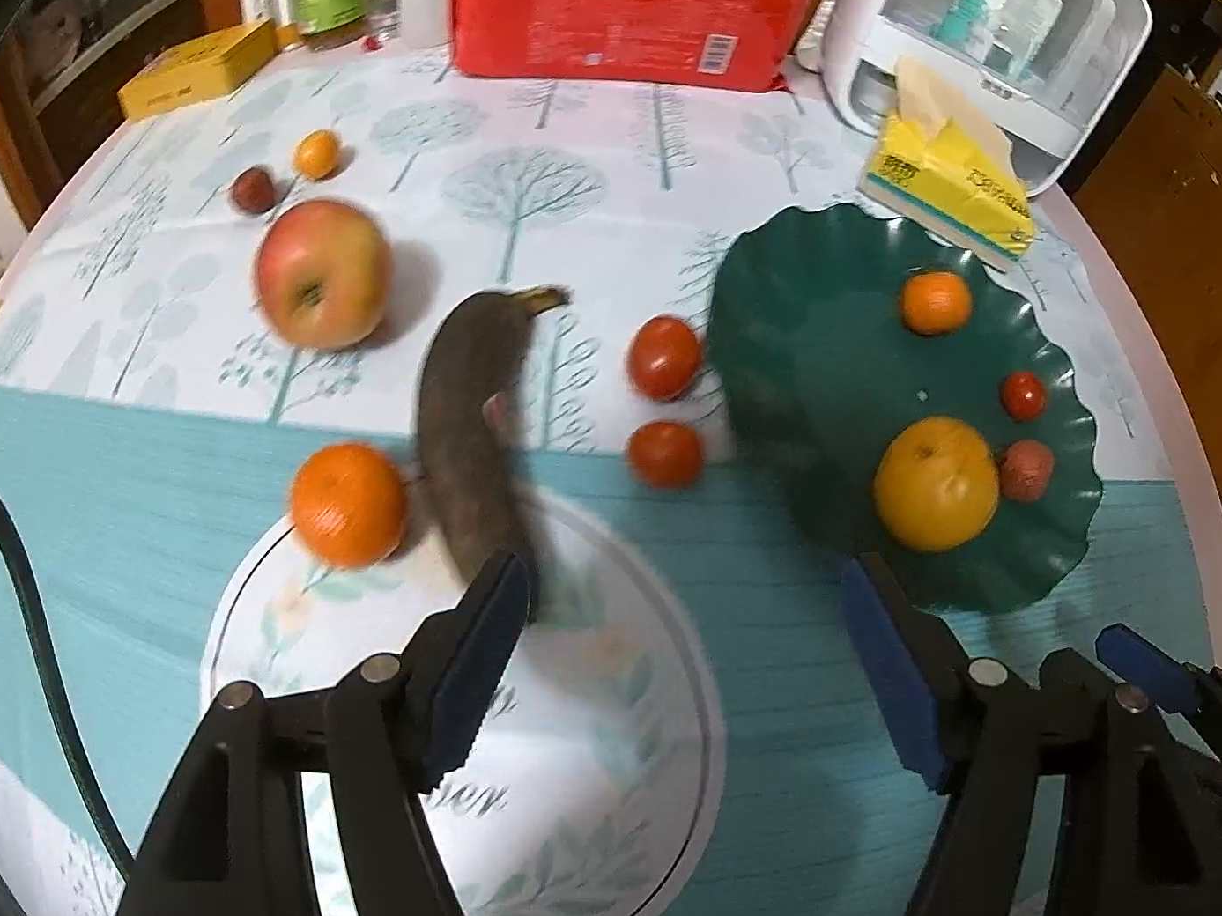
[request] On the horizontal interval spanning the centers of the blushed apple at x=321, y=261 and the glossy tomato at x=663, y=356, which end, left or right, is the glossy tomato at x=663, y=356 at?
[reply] right
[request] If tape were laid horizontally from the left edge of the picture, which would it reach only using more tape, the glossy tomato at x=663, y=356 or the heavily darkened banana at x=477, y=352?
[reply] the glossy tomato
